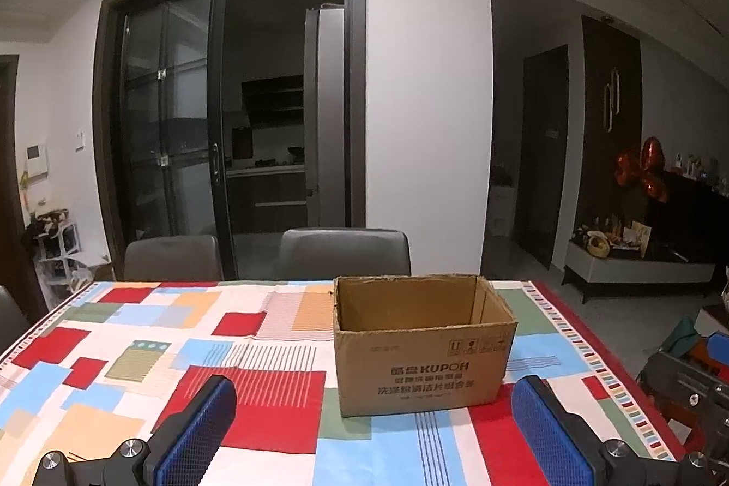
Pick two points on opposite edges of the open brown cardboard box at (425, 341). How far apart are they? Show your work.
Physical span ~ 20.7 cm
Edges: (424, 276), (427, 411)
Span in the image = sqrt((427 - 424)**2 + (411 - 276)**2) = 135 px
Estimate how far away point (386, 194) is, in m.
1.54
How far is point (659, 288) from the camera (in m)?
2.34
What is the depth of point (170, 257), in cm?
89.0
